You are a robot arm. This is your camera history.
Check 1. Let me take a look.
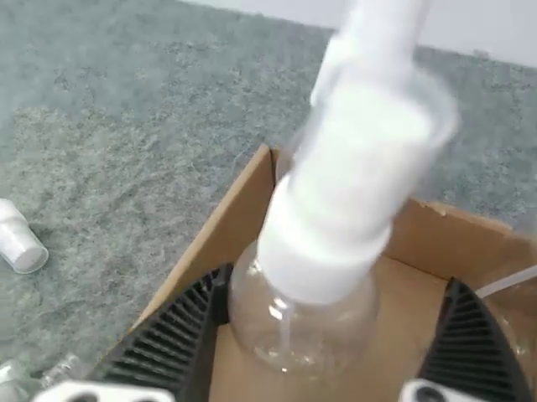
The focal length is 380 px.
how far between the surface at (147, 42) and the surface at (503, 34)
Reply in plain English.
It's about 31.7 centimeters.

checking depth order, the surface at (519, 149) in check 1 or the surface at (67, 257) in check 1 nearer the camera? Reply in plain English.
The surface at (67, 257) in check 1, it seems.

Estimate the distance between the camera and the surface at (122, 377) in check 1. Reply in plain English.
Looks like 8.0 centimeters.

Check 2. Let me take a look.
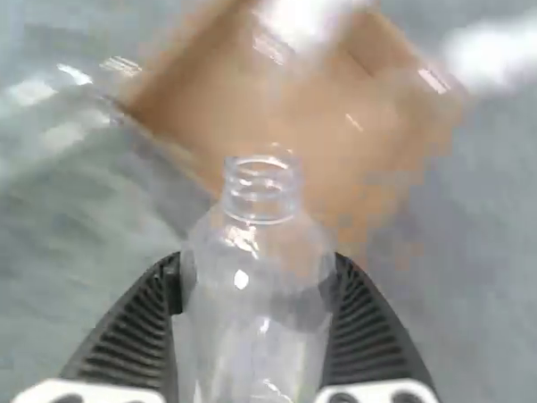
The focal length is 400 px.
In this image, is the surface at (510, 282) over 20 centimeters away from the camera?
yes

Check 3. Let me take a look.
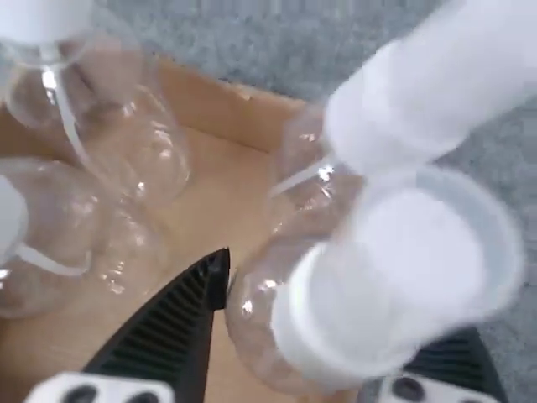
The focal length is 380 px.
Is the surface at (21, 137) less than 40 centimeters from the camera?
yes

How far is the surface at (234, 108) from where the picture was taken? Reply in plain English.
19.1 centimeters or so.

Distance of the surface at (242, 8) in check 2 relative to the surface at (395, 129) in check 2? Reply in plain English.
That's roughly 14.5 centimeters.

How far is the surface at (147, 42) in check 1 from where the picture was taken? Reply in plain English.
Maybe 34.6 centimeters.

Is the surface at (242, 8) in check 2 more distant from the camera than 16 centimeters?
yes

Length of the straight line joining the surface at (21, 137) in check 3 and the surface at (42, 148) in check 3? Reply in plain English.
Just about 1.2 centimeters.

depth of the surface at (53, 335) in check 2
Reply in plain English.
It's roughly 25.3 centimeters from the lens.

